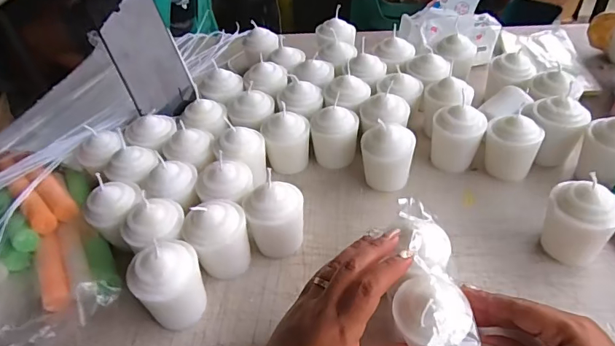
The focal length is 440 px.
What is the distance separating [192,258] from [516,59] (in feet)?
1.51

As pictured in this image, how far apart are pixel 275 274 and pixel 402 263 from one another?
0.15 m

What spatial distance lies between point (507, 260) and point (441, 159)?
137 mm

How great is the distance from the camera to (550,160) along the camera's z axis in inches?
19.79

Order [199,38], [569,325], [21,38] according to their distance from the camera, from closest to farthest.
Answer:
[569,325] < [199,38] < [21,38]

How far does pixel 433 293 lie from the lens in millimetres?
329

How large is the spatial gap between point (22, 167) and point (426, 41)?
21.61 inches

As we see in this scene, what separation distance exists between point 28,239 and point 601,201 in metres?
0.54

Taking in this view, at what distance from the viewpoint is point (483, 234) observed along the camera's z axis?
44.8cm

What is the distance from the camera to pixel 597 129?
0.45 metres

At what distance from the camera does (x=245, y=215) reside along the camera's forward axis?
0.41 metres

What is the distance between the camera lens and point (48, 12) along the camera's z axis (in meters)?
1.40

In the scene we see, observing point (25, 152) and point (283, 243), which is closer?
point (283, 243)

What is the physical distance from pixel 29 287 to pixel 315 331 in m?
0.31

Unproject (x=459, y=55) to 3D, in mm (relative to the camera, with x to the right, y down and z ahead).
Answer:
(203, -157, 593)

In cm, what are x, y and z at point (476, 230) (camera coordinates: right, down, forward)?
(17.3, 5.8, 45.3)

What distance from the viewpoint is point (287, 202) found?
0.42 meters

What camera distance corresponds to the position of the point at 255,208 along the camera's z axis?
41.8cm

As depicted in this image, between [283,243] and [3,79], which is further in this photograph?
[3,79]

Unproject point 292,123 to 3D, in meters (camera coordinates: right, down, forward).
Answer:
(-0.017, -0.056, 0.507)

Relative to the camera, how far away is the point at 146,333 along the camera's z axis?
40.1cm

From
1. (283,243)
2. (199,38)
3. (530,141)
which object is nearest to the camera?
(283,243)

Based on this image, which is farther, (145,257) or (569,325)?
(145,257)
